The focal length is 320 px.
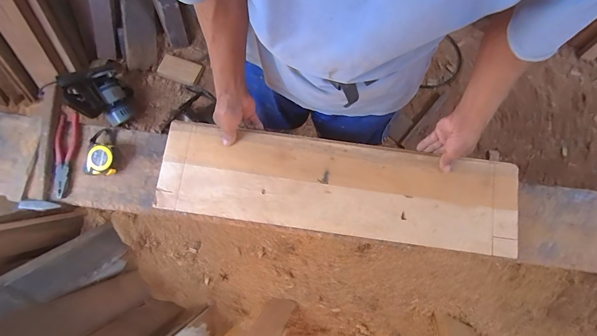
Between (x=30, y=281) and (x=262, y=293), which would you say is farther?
(x=262, y=293)

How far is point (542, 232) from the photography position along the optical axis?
676 mm

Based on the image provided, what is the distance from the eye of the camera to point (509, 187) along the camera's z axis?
658 millimetres

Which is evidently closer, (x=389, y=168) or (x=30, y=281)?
(x=389, y=168)

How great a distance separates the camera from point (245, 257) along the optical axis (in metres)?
1.057

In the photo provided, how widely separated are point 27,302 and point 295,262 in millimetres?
700

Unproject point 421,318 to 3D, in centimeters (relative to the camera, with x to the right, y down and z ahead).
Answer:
(35.2, 43.0, 90.7)

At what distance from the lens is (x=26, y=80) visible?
1304 millimetres

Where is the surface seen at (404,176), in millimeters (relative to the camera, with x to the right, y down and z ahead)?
(223, 18, 669)

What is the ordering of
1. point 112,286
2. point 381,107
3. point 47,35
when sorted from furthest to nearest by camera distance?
point 47,35
point 112,286
point 381,107

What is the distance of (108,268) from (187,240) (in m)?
0.250

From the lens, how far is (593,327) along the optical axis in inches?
37.18

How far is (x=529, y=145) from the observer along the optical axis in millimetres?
1340

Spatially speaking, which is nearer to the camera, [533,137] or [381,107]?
[381,107]

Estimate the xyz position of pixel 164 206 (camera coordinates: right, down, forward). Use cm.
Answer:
(-27.8, 8.0, 66.0)

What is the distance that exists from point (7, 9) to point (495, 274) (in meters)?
1.766

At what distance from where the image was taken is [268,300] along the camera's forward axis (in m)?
1.029

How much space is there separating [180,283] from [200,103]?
2.335ft

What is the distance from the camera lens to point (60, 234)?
1.056 meters

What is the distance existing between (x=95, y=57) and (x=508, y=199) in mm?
1560

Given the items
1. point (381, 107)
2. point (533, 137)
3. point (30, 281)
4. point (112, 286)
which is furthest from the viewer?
point (533, 137)

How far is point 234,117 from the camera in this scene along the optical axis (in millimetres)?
625

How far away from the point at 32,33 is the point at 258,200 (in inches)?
45.85
